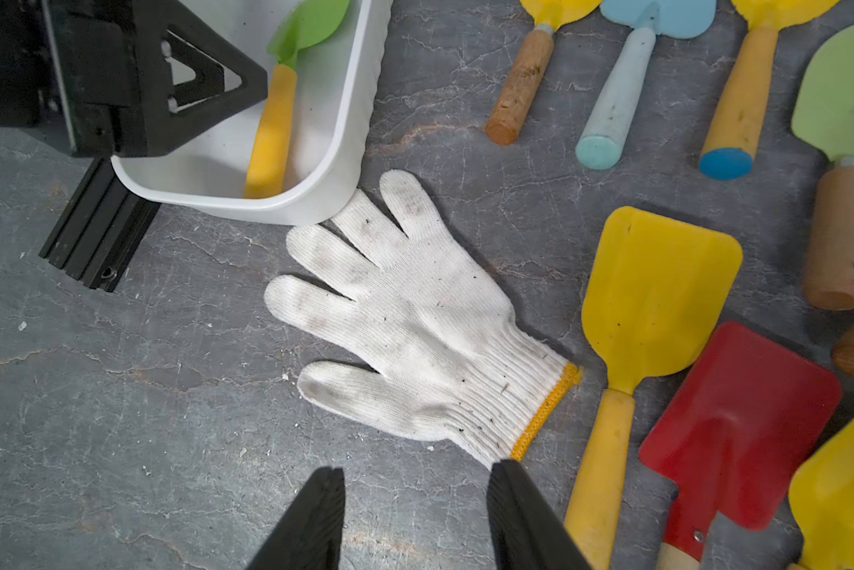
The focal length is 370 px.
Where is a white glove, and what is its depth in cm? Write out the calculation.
Location: (411, 316)
Opposite edges: (328, 410), (488, 273)
Size in pixels = √((488 - 328)² + (410 - 273)²) = 211 px
True size ≈ 13.3 cm
Distance from the camera = focal length × true size / size in pixels = 370 × 13.3 / 211 = 23.3 cm
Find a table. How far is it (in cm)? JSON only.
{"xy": [63, 363], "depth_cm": 29.7}
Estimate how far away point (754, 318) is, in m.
0.229
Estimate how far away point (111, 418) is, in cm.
28.1
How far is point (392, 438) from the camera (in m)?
0.246
